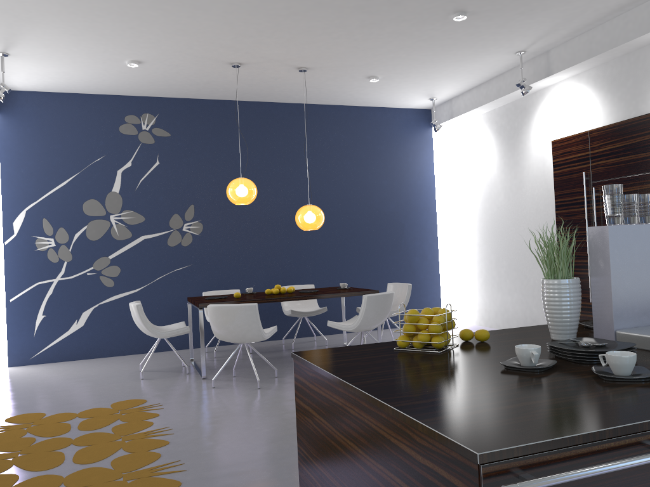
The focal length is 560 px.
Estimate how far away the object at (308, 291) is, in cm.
672.0
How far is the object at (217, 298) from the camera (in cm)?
638.3
